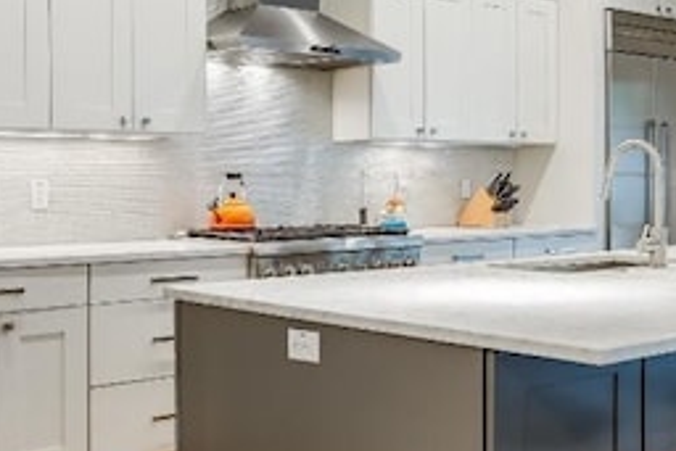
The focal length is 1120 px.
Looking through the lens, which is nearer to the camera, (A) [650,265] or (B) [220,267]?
(A) [650,265]

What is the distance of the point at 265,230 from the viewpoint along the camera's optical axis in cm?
482

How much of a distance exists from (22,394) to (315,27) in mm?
1953

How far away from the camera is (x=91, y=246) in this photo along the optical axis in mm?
4560

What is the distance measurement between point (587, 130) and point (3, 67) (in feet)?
10.1

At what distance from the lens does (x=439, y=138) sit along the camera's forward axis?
18.5ft

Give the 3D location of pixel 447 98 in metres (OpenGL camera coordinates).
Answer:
(0.56, 0.64, -5.64)

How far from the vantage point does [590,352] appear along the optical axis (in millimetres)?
1839

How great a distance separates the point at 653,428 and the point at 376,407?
0.64 metres

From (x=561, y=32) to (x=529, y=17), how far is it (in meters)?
0.25

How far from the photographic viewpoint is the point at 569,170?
608 cm

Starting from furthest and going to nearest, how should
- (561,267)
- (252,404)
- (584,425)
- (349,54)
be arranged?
(349,54)
(561,267)
(252,404)
(584,425)

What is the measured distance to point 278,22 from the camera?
15.9 ft

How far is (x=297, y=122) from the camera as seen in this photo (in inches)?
215

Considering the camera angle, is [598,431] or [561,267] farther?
[561,267]

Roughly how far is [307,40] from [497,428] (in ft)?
9.67

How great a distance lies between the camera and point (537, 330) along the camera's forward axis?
2.05m

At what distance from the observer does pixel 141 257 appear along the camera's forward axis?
425 cm

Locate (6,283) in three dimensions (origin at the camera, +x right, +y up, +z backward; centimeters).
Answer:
(-110, -19, -397)

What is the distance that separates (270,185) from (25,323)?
1623mm

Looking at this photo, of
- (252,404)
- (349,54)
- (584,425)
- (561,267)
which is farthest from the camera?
(349,54)

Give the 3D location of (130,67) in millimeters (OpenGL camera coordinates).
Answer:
(-806, 629, -4567)

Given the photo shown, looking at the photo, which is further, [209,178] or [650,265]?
[209,178]
